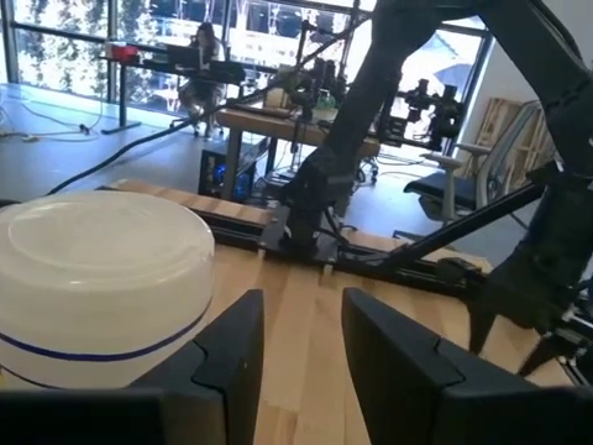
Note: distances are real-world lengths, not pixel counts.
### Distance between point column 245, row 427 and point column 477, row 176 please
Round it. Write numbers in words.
two hundred fifty-three centimetres

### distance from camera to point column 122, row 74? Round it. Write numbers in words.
four hundred thirty-four centimetres

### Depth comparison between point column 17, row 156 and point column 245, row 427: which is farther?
point column 17, row 156

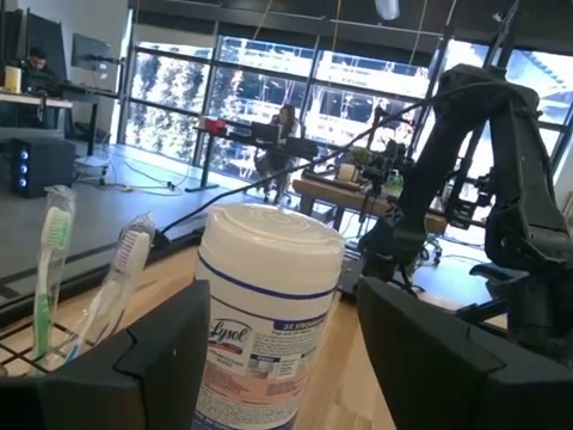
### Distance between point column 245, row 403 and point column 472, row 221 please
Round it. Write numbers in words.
two hundred thirty-four centimetres

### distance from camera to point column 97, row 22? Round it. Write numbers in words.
four hundred ninety-nine centimetres

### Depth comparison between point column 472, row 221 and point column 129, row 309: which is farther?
point column 472, row 221

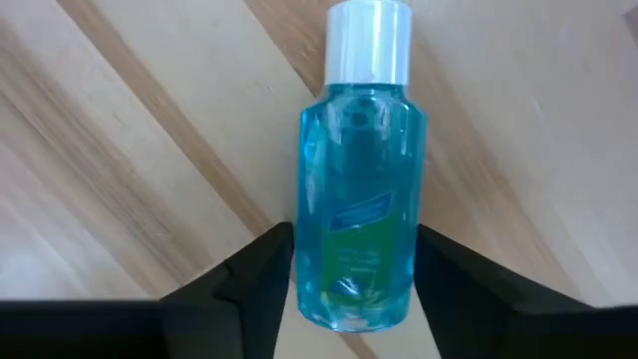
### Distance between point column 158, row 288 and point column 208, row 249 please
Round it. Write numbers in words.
two centimetres

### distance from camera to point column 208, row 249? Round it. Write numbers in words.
ten centimetres

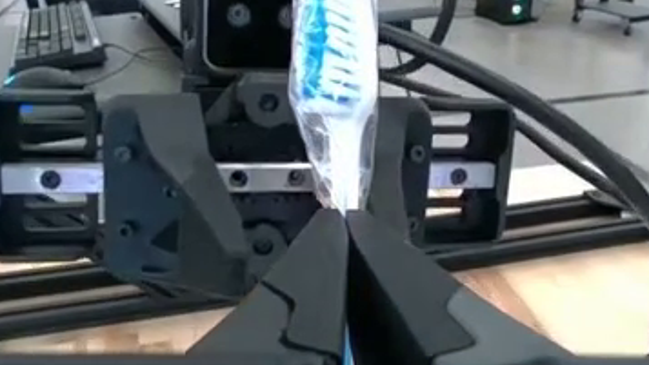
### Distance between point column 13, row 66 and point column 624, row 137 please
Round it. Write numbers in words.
two hundred ninety-six centimetres

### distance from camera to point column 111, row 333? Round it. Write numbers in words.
fifty-two centimetres

